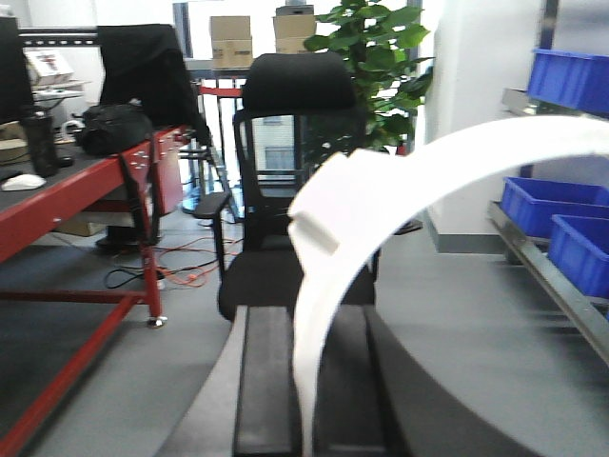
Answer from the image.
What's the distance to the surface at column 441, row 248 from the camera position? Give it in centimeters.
247.0 centimeters
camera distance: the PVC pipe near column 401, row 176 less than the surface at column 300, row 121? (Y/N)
Y
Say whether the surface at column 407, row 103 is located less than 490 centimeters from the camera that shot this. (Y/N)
Y
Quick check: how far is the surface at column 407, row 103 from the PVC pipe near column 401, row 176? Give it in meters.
2.756 meters
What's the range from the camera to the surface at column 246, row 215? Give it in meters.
1.763 meters
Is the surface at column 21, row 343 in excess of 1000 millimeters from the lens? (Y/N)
Y
